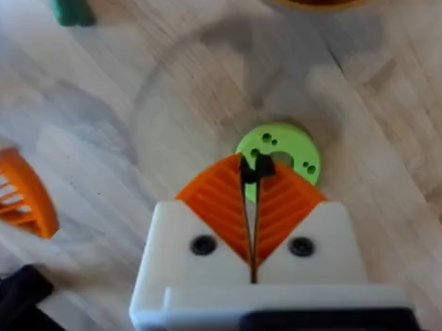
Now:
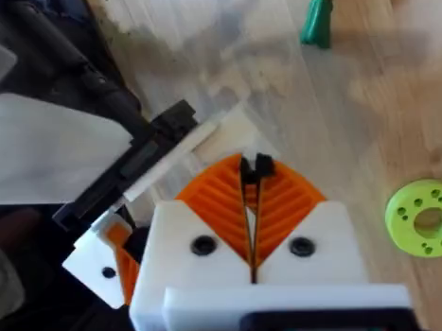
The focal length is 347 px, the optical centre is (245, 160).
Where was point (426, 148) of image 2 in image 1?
[244, 95]
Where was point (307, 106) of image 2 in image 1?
[105, 92]
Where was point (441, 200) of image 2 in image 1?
[275, 142]
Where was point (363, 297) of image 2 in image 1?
on the gripper
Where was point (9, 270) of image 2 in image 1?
out of view
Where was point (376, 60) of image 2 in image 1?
[153, 21]
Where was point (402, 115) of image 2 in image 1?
[205, 69]
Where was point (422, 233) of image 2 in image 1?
hidden
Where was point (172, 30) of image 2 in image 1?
out of view
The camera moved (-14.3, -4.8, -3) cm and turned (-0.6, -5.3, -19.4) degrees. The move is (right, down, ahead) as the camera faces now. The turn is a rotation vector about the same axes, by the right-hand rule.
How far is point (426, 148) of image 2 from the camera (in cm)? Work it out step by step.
Same point in image 1: (244, 95)
Lens distortion: small
With the camera's turn undone = (244, 95) rotated by (0.6, 5.3, 19.4) degrees = (298, 100)
Disparity in x = 298 - 426 = -128 px
Pixels from centre = 298 - 245 = 53 px
Depth = (focal length · move right - pixels from centre · move ahead) / disparity = (347 · (-14.3) - 53 · (-3)) / (-128) = (-4962.1 - (-159)) / (-128) = -4803.1 / (-128) = 37.5 cm
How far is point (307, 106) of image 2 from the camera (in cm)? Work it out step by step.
Same point in image 1: (105, 92)
Lens distortion: small
With the camera's turn undone = (105, 92) rotated by (0.6, 5.3, 19.4) degrees = (170, 54)
Disparity in x = 170 - 307 = -137 px
Pixels from centre = 170 - 245 = -75 px
Depth = (focal length · move right - pixels from centre · move ahead) / disparity = (347 · (-14.3) - (-75) · (-3)) / (-137) = (-4962.1 - 225) / (-137) = -5187.1 / (-137) = 37.9 cm
